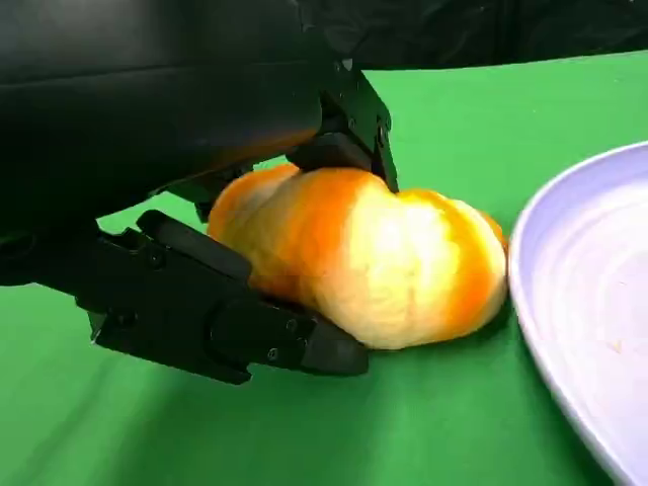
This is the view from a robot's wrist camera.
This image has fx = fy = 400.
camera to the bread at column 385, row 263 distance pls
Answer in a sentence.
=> Relative to the camera, the bread at column 385, row 263 sits at a depth of 112 mm.
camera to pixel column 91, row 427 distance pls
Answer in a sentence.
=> Relative to the camera, pixel column 91, row 427 sits at a depth of 137 mm.
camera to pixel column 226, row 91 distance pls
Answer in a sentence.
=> Relative to the camera, pixel column 226, row 91 sits at a depth of 70 mm.
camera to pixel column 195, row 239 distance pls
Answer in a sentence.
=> Relative to the camera, pixel column 195, row 239 sits at a depth of 91 mm.
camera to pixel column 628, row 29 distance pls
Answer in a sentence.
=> Relative to the camera, pixel column 628, row 29 sits at a depth of 586 mm.
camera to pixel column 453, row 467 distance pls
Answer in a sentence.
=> Relative to the camera, pixel column 453, row 467 sits at a depth of 108 mm.
